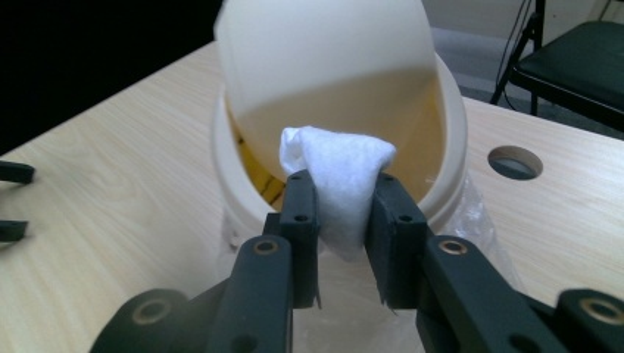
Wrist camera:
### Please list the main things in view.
Gripper, white tissue, open bin, table, black chair

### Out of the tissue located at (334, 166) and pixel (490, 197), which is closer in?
tissue located at (334, 166)

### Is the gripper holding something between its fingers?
Yes, the gripper is holding something between its fingers.

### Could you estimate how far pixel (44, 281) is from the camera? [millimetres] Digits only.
295

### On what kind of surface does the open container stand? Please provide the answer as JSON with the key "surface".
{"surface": "light wood-grain tabletop"}

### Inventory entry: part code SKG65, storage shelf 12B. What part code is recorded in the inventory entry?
The part code recorded in the inventory entry is SKG65.

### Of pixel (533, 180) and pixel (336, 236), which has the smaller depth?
pixel (336, 236)

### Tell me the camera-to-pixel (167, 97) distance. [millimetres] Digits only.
497

